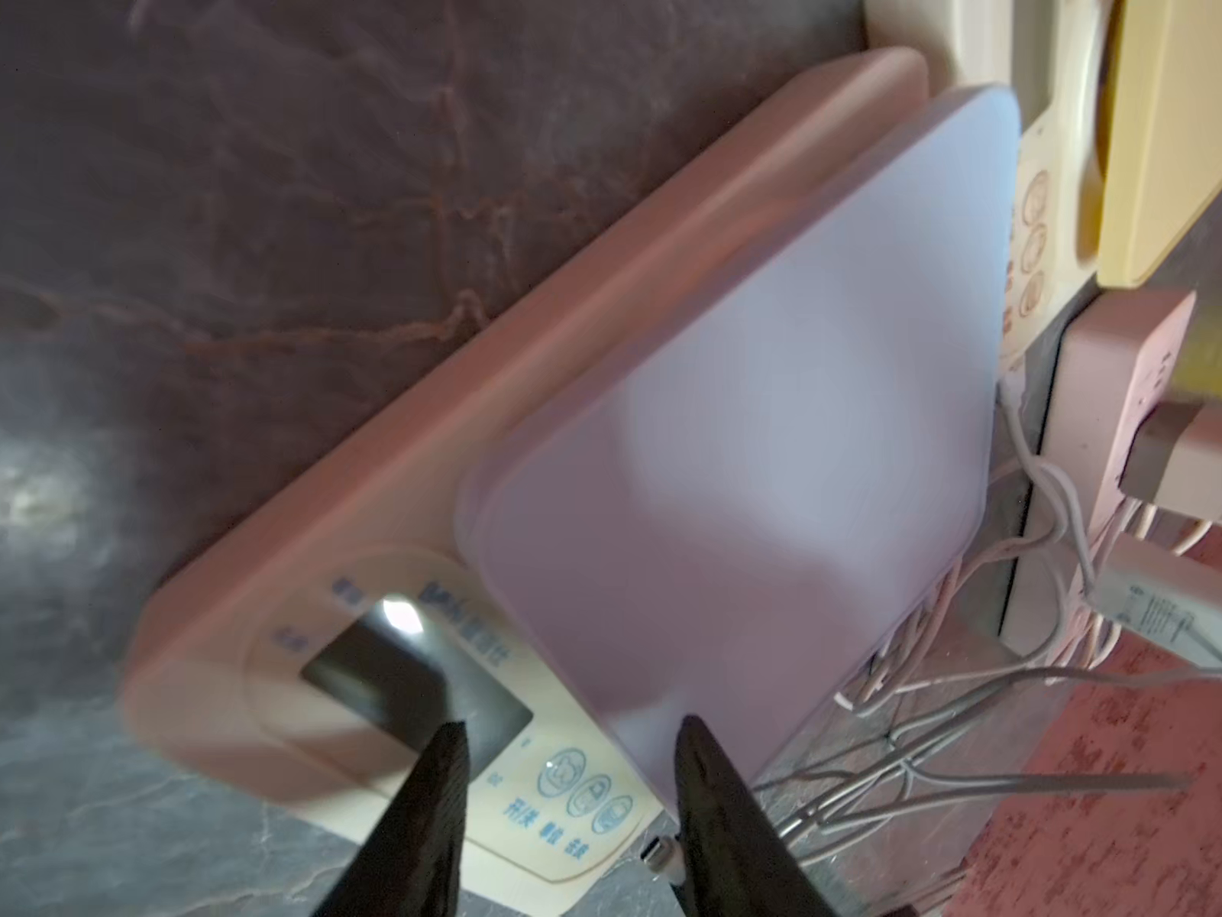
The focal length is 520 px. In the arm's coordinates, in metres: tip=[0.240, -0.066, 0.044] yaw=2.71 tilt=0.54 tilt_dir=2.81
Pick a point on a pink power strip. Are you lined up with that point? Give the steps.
Pink power strip: at (1123, 338)
Going straight down, the gripper lands at: (540, 696)
Offset right in the image: about 0.265 m
Offset up in the image: about 0.039 m
Image right, in the arm's axes = (cos(yaw), sin(yaw)) = (cos(2.71), sin(2.71)) = (-0.908, 0.418)
Image up, in the arm's axes = (-sin(yaw), cos(yaw)) = (-0.418, -0.908)
Move = offset right * image right + offset up * image up = 0.265 * (-0.908, 0.418) + 0.039 * (-0.418, -0.908) = (-0.257, 0.075) m
Goal = tip + move = (0.240, -0.066) + (-0.257, 0.075) = (-0.017, 0.009) m
Length of the move = sqrt((-0.257)^2 + 0.075^2) = 0.268 m
Lined up (within 0.02 m)? 0.268 >= 0.02, so no
